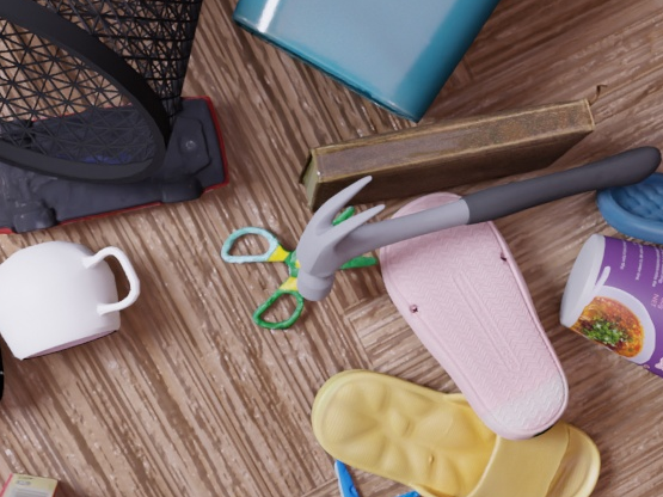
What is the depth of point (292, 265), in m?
0.882
